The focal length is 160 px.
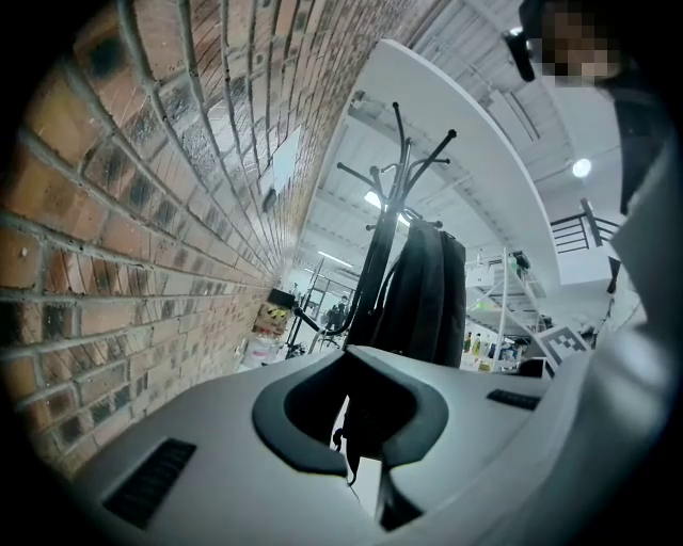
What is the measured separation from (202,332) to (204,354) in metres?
0.164

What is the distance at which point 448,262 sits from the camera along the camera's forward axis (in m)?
0.230

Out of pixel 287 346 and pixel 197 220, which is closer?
pixel 197 220

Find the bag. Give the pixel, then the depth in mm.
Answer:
(422, 289), 224 mm

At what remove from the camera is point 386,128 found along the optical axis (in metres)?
1.349

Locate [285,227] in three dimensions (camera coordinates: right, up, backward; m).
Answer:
(-0.520, 0.403, -1.382)

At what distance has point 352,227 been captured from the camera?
3588mm

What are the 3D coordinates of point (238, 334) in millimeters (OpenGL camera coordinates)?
(-859, -514, -1142)

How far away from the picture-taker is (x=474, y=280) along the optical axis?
4.481ft

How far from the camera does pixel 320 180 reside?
2.483 meters

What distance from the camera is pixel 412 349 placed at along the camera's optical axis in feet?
0.677

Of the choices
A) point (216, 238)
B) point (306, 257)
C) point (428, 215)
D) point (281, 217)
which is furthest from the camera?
point (306, 257)

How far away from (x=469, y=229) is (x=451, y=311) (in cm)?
289.7

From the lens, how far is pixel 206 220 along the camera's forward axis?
306 millimetres

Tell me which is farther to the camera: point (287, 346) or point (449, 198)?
point (287, 346)

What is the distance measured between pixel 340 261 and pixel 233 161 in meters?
3.873

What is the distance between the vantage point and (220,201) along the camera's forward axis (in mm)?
327

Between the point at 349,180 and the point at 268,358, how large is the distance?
2828 mm
